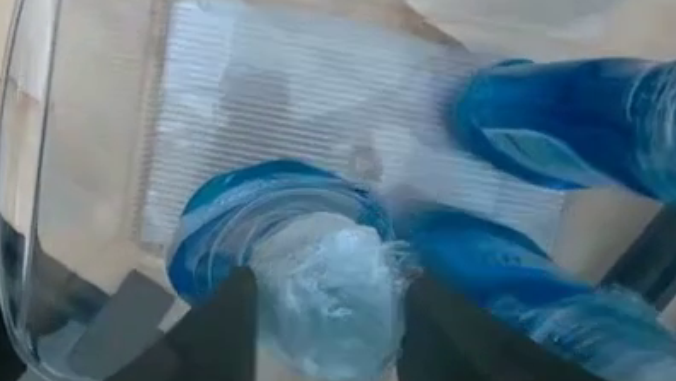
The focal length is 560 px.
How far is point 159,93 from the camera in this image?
0.797ft

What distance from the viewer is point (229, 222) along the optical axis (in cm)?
13.1

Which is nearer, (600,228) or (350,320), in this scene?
(350,320)

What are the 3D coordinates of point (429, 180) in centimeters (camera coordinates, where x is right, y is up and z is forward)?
(4.2, 0.5, 26.8)

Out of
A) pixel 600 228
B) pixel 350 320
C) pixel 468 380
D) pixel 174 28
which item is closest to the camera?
pixel 468 380

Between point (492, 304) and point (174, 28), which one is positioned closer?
point (492, 304)

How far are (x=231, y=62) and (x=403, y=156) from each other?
0.09m

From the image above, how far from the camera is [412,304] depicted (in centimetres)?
8.9

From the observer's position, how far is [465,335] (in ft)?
0.25

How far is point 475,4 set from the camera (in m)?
0.26

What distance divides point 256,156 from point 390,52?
0.251ft

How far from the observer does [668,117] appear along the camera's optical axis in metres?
0.15

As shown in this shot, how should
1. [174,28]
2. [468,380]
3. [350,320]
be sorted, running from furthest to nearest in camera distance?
[174,28] → [350,320] → [468,380]

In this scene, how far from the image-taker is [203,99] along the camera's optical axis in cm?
24.6

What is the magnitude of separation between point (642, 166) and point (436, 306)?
0.334ft

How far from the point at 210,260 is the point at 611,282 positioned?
0.760 feet

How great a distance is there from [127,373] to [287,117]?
0.655 feet

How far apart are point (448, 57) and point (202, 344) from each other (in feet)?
0.71

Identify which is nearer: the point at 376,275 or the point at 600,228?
the point at 376,275

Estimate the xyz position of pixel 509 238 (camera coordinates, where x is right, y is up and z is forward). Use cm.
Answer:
(6.4, -1.8, 21.9)

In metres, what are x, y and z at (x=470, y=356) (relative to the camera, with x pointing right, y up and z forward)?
(0.016, -0.021, 0.071)

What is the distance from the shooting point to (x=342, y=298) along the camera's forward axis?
9.4 cm

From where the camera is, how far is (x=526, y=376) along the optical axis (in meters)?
0.07
